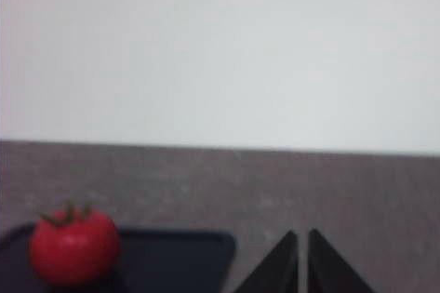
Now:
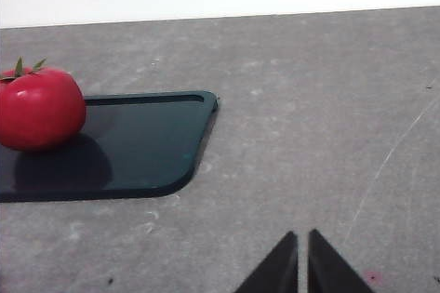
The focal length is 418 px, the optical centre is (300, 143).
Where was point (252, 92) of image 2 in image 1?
[266, 234]
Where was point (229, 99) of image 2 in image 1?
[245, 240]
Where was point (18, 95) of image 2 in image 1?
[66, 240]
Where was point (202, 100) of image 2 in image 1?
[221, 242]
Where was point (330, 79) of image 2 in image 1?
[337, 228]
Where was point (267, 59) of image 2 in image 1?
[281, 199]
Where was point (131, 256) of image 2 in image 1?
out of view
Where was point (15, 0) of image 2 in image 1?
[63, 119]
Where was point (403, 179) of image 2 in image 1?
out of view
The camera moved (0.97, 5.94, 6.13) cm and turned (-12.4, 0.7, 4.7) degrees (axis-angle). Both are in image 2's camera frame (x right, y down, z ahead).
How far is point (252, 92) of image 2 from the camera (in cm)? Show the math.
Match in image 1: (266, 234)
Lens distortion: small
Without the rotation = (266, 234) rotated by (12.4, -0.7, -4.7) degrees = (265, 145)
Shift in y = 145 - 92 = 53 px
Pixels from centre = 145 - 143 = 2 px
Depth = (focal length * move down - pixels from centre * move ahead) / shift = (418 * 5.94 - 2 * 6.13) / 53 = (2482.92 - 12.26) / 53 = 2470.66 / 53 = 46.6 cm
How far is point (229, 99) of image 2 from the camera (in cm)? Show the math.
Match in image 1: (245, 240)
Lens distortion: small
Without the rotation = (245, 240) rotated by (12.4, -0.7, -4.7) degrees = (246, 152)
Shift in y = 152 - 99 = 53 px
Pixels from centre = 152 - 143 = 9 px
Depth = (focal length * move down - pixels from centre * move ahead) / shift = (418 * 5.94 - 9 * 6.13) / 53 = (2482.92 - 55.17) / 53 = 2427.75 / 53 = 45.8 cm
